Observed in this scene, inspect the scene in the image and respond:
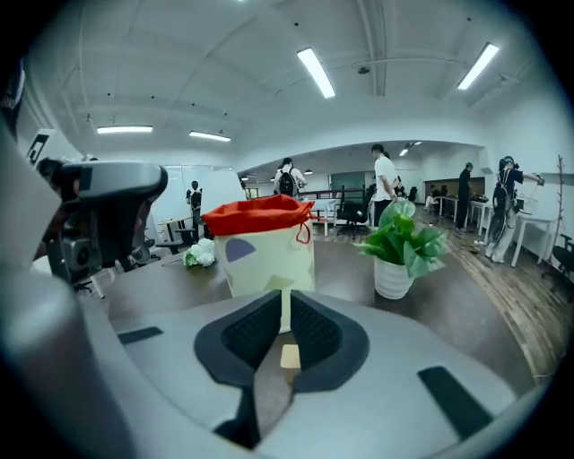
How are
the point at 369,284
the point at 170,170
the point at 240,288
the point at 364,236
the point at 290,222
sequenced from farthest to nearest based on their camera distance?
1. the point at 170,170
2. the point at 364,236
3. the point at 369,284
4. the point at 240,288
5. the point at 290,222

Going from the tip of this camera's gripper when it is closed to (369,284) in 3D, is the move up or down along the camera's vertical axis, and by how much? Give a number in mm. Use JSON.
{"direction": "down", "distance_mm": 100}

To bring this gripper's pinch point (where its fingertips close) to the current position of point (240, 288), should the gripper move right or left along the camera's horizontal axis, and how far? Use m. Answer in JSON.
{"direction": "left", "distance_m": 0.063}

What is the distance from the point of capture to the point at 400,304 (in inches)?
8.34

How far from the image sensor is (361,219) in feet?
8.721

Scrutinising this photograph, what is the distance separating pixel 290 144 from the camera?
3810 millimetres

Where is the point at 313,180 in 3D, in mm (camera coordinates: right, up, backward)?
(1086, 1784, -5158)

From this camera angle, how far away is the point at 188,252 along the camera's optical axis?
19.31 inches

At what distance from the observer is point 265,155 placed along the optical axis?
437.2 cm

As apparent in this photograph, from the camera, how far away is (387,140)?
2481 millimetres

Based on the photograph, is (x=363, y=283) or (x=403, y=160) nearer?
(x=363, y=283)

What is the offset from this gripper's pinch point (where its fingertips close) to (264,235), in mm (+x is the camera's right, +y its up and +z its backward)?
(-21, 41, -60)

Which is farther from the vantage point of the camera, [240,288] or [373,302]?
[373,302]

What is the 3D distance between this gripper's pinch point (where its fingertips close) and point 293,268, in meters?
0.084

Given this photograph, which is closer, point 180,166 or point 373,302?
point 373,302

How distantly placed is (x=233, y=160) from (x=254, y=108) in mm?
2373

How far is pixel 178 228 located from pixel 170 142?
2.748 m

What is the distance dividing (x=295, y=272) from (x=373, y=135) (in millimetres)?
3947

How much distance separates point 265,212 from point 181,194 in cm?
479.5

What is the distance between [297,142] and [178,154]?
3.789 meters

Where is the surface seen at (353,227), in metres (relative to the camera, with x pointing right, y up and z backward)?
(1.601, -0.043, -2.995)

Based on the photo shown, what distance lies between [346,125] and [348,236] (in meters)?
2.831

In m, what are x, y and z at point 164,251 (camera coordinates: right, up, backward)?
(-3.093, -0.664, -2.722)

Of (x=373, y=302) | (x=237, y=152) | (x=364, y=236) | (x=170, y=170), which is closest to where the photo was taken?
(x=373, y=302)

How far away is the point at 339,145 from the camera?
313.8 cm

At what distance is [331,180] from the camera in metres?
4.866

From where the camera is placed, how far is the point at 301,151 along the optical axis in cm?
371.6
